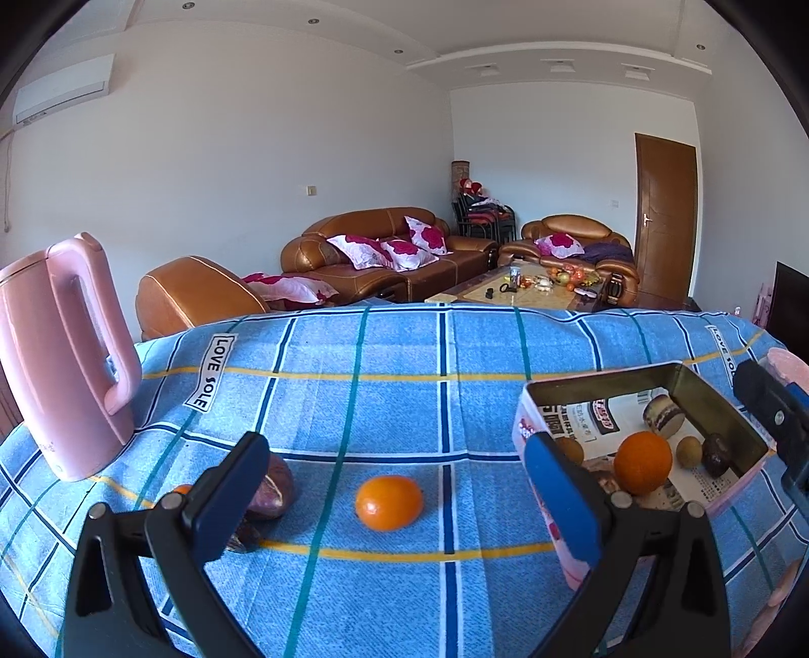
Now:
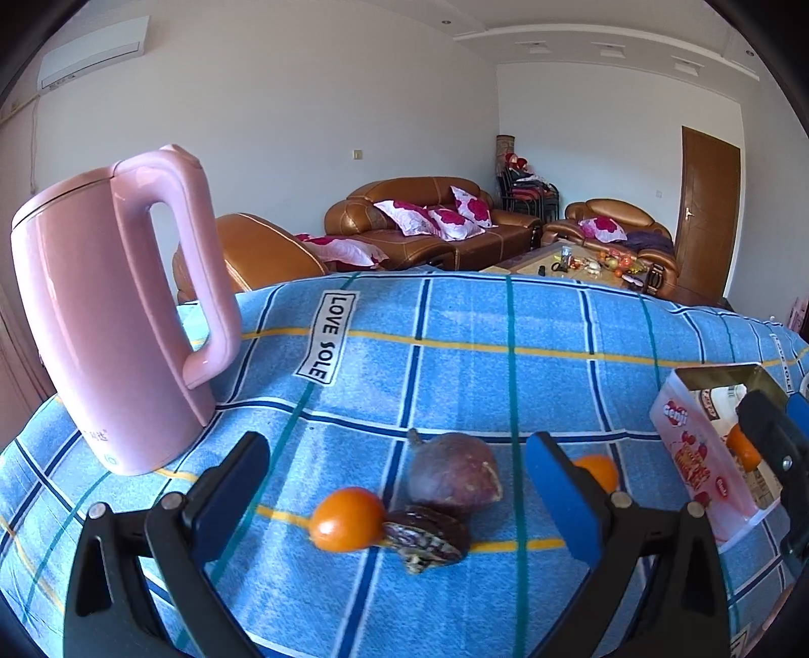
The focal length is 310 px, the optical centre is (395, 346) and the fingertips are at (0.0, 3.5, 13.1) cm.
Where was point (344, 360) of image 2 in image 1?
[218, 391]
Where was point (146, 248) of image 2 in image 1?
[76, 309]
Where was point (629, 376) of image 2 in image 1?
[489, 394]
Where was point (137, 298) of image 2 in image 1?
[69, 347]
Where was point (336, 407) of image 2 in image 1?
[208, 429]
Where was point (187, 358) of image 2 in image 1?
[107, 391]
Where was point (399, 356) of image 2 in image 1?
[257, 387]
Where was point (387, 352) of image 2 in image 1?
[248, 384]
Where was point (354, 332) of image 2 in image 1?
[228, 368]
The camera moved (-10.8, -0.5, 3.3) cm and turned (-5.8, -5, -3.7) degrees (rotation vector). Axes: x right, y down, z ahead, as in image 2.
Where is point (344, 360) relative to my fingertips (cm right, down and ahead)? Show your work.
Same point in image 1: (218, 391)
Lens distortion: too large to triangulate
Estimated depth ≈ 24.7 cm
Right of the camera = (x − centre x) × depth / focal length = (344 − 395) × 24.7 / 310 = -4.1 cm
Down from the camera = (y − centre y) × depth / focal length = (360 − 346) × 24.7 / 310 = 1.1 cm
From the fingertips = (right, down, depth) − fingertips = (-4.1, 1.1, 24.7) − (0.0, 3.5, 13.1) = (-4.1, -2.4, 11.6) cm
Would the fingertips close on that exact spot? no
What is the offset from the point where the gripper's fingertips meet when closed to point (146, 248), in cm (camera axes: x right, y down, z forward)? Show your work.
Same point in image 1: (76, 309)
Lens distortion: too large to triangulate
Estimated depth ≈ 14.7 cm
Right of the camera ≈ -16.4 cm
Down from the camera ≈ -6.4 cm
From the fingertips = (right, down, depth) − fingertips = (-16.4, -6.4, 14.7) − (0.0, 3.5, 13.1) = (-16.4, -9.9, 1.6) cm
Would the fingertips close on that exact spot? no
